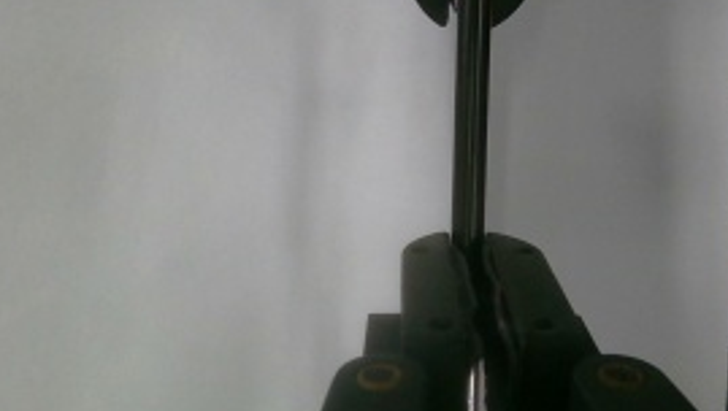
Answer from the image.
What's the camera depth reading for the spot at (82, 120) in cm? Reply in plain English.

The spot at (82, 120) has a depth from the camera of 16.2 cm.

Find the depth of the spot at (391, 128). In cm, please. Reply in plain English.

The spot at (391, 128) has a depth from the camera of 16.2 cm.

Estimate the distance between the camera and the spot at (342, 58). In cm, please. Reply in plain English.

The spot at (342, 58) lies at roughly 16.5 cm from the camera.

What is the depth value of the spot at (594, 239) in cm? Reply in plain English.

Measured from the camera, the spot at (594, 239) is 15.6 cm away.

